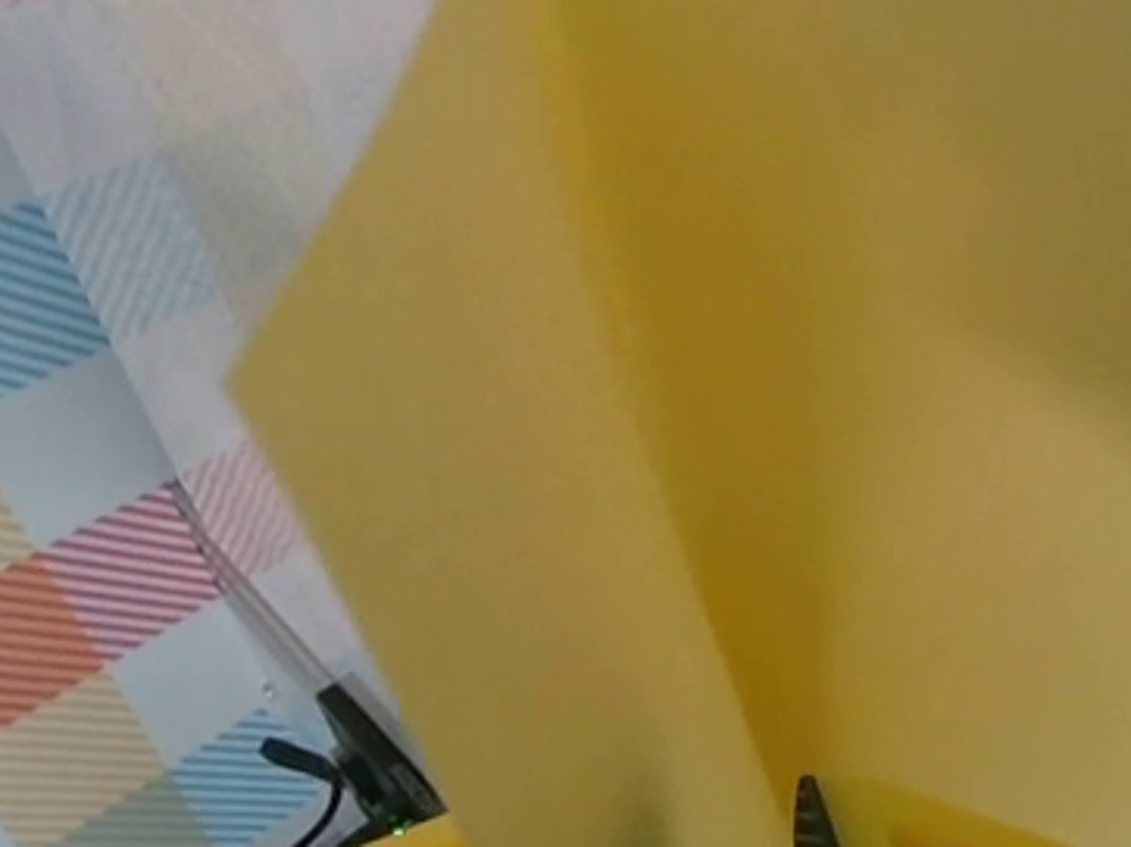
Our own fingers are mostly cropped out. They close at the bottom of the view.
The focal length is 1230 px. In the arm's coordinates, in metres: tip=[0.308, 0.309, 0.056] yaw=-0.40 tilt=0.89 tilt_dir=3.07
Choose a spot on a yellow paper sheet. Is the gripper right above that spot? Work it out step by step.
Yellow paper sheet: at (870, 323)
Going straight down, the gripper lands at: (1066, 540)
Error right in the picture ≈ -0.025 m
Error up in the picture ≈ 0.012 m
Picture right, in the arm's axes = (cos(yaw), sin(yaw)) = (cos(-0.40), sin(-0.40)) = (0.921, -0.389)
Picture up, in the arm's axes = (-sin(yaw), cos(yaw)) = (0.389, 0.921)
Move = error right × picture right + error up × picture up = -0.025 × (0.921, -0.389) + 0.012 × (0.389, 0.921) = (-0.018, 0.021) m
Target = tip + move = (0.308, 0.309) + (-0.018, 0.021) = (0.290, 0.330) m
Length of the move = √((-0.018)² + 0.021²) = 0.028 m
Lined up (within 0.02 m)? 0.028 ≥ 0.02, so no
